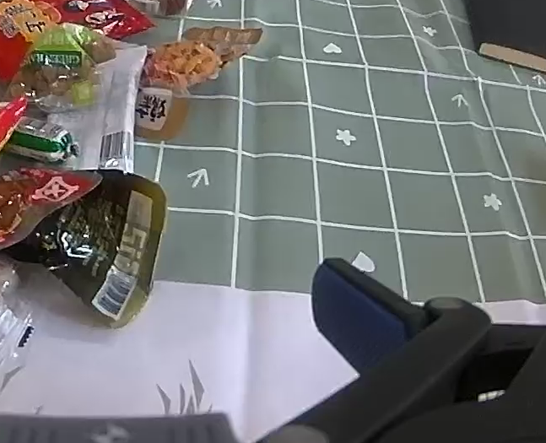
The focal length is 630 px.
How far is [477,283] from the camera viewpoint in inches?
13.90

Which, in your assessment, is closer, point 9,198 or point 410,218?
point 9,198

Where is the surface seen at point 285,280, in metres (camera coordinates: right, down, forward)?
(0.007, 0.031, 0.334)

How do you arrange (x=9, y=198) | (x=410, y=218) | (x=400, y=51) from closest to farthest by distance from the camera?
(x=9, y=198), (x=410, y=218), (x=400, y=51)

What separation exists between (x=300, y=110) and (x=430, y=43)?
0.160 meters

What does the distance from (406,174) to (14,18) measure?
0.290m

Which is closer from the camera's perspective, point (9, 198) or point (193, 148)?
point (9, 198)

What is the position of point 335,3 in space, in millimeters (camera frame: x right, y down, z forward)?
(59, -183, 523)

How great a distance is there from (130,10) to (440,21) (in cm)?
27.1

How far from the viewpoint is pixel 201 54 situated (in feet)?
1.287

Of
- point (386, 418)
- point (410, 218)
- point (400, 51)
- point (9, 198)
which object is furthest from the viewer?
point (400, 51)

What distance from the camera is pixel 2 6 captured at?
0.410 meters

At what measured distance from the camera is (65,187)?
29.8cm

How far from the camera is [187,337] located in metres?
0.302

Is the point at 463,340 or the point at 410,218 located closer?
the point at 463,340

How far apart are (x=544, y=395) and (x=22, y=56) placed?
1.270 feet

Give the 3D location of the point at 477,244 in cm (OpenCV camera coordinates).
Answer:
(12.5, 1.7, 37.2)

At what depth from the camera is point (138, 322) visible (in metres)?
0.301

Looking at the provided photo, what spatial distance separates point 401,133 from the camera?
0.425 meters

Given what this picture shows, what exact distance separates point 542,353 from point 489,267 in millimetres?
295

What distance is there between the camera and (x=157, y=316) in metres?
0.306

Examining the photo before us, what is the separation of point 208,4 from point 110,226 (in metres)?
0.255

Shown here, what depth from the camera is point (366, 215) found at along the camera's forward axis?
372 mm
